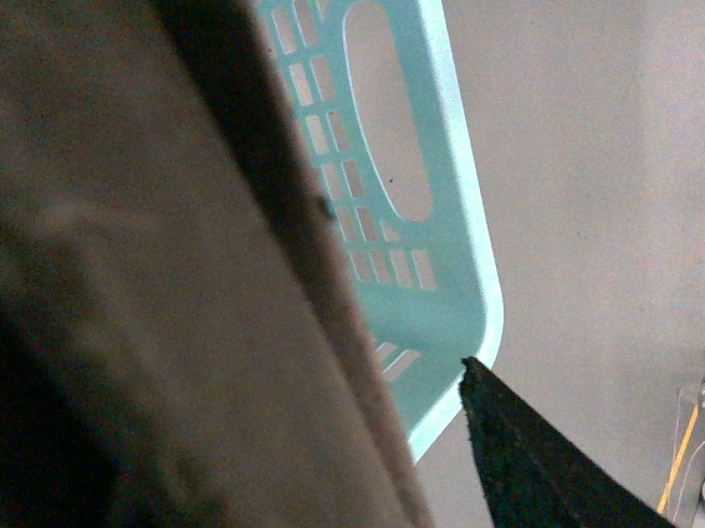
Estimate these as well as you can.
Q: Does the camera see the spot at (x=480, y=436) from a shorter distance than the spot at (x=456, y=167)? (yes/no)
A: yes
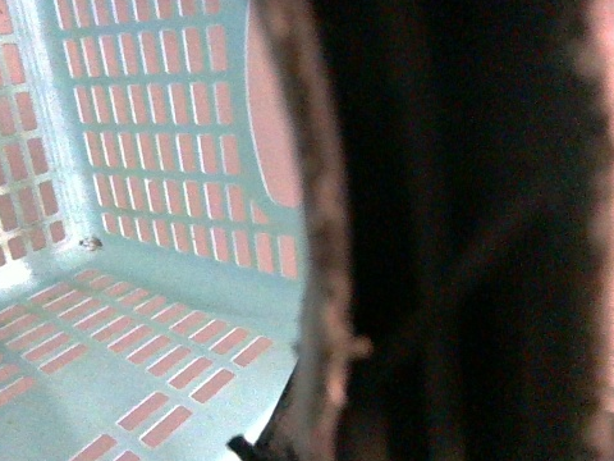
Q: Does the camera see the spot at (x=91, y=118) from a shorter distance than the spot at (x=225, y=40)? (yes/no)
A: no
